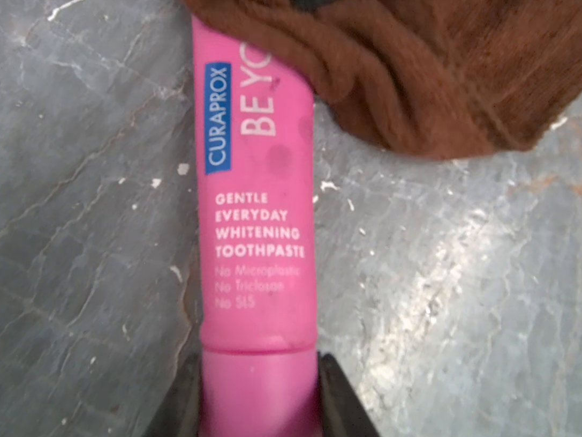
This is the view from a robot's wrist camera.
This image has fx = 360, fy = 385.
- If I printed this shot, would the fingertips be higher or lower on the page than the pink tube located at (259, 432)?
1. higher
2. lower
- 1. higher
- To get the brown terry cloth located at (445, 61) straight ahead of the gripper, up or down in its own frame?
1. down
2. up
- 2. up
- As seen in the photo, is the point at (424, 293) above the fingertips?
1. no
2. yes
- 2. yes
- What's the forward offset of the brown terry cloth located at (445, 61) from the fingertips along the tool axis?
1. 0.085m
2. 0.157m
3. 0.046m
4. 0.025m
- 3. 0.046m
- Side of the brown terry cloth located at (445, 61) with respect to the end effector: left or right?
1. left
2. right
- 2. right
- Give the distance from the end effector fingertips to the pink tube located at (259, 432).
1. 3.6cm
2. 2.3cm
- 2. 2.3cm
